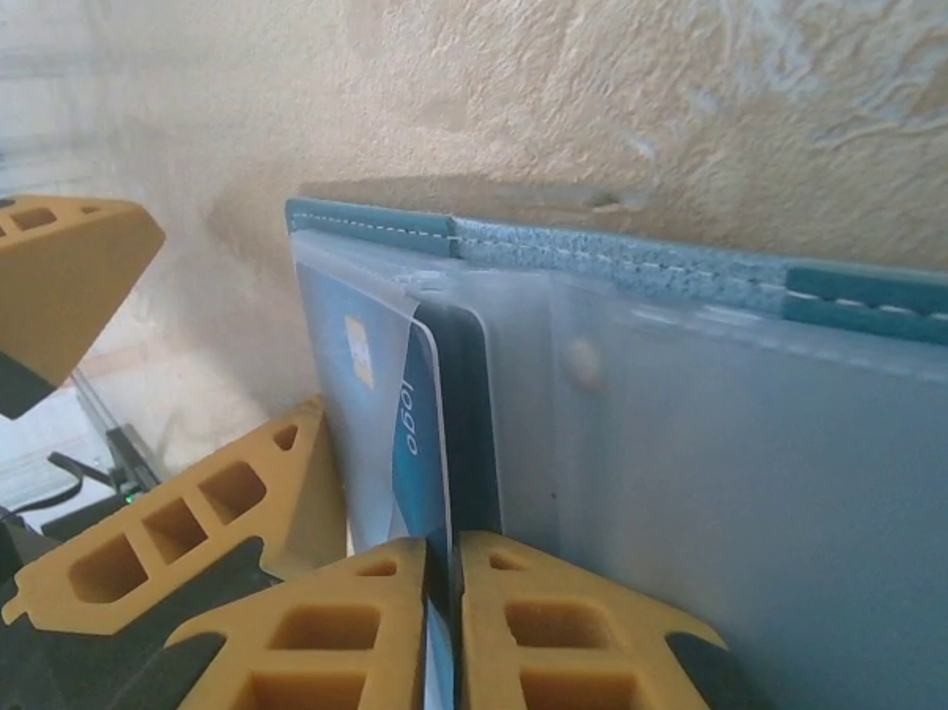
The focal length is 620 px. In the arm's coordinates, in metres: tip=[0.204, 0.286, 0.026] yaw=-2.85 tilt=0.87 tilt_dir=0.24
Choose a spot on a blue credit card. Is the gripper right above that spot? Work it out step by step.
Blue credit card: pixel (414, 436)
Spot straight below the gripper: (523, 514)
Gap right in the image ~ -0.010 m
Gap up in the image ~ 0.016 m
Image right, in the arm's axes = (cos(yaw), sin(yaw)) = (cos(-2.85), sin(-2.85)) = (-0.958, -0.287)
Image up, in the arm's axes = (-sin(yaw), cos(yaw)) = (0.287, -0.958)
Move = gap right * image right + gap up * image up = -0.010 * (-0.958, -0.287) + 0.016 * (0.287, -0.958) = (0.014, -0.012) m
Goal = tip + move = (0.204, 0.286) + (0.014, -0.012) = (0.218, 0.274) m
Length of the move = sqrt(0.014**2 + (-0.012)**2) = 0.018 m
Lined up (within 0.02 m)? 0.018 < 0.02, so yes
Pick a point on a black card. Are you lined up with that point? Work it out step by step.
Black card: pixel (473, 389)
Spot straight below the gripper: (523, 514)
Gap right in the image ~ -0.001 m
Gap up in the image ~ 0.027 m
Image right, in the arm's axes = (cos(yaw), sin(yaw)) = (cos(-2.85), sin(-2.85)) = (-0.958, -0.287)
Image up, in the arm's axes = (-sin(yaw), cos(yaw)) = (0.287, -0.958)
Move = gap right * image right + gap up * image up = -0.001 * (-0.958, -0.287) + 0.027 * (0.287, -0.958) = (0.009, -0.026) m
Goal = tip + move = (0.204, 0.286) + (0.009, -0.026) = (0.213, 0.260) m
Length of the move = sqrt(0.009**2 + (-0.026)**2) = 0.028 m
Lined up (within 0.02 m)? 0.028 >= 0.02, so no
